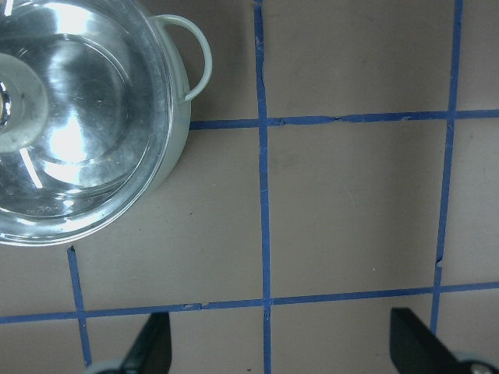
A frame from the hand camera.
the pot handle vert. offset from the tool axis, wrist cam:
up by 18.1 centimetres
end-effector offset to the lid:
left by 18.3 centimetres; up by 11.8 centimetres; forward by 22.8 centimetres
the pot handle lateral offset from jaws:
left by 8.3 centimetres
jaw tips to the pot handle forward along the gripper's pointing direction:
16.5 centimetres
